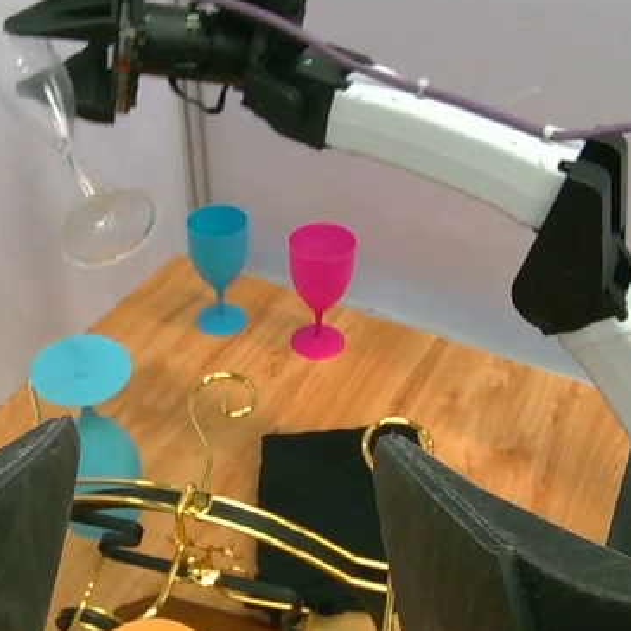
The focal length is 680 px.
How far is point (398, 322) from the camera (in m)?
1.04
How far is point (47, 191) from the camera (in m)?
0.83
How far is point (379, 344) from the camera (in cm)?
93.3
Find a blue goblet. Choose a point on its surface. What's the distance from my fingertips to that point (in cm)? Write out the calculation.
Where the fingertips would meet: at (219, 439), depth ≈ 14.9 cm
Blue goblet: at (218, 229), depth ≈ 91.1 cm
Ahead = object depth - fingertip depth = 91.1 - 14.9 = 76.2 cm
Right of the fingertips ≈ -0.6 cm
Down from the fingertips ≈ -18.8 cm
Straight-line distance = √(ahead² + right² + down²) = √(76.2² + (-0.6)² + (-18.8)²) = 78.5 cm
